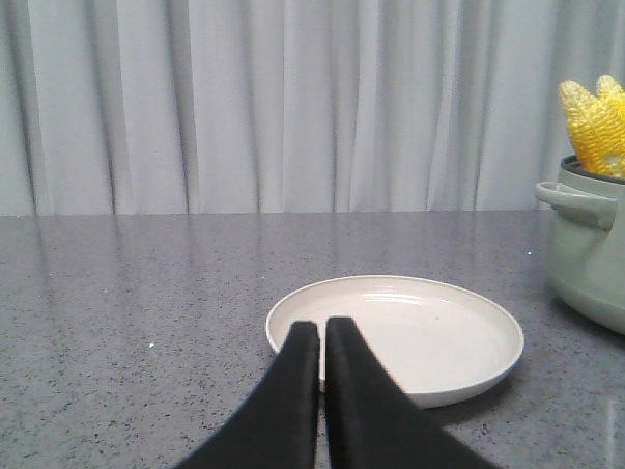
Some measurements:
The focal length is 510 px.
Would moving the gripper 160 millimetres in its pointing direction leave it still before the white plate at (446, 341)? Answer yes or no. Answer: Yes.
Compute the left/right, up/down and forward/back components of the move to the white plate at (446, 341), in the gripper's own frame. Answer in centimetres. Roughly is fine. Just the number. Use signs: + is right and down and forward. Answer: 11, 17, 25
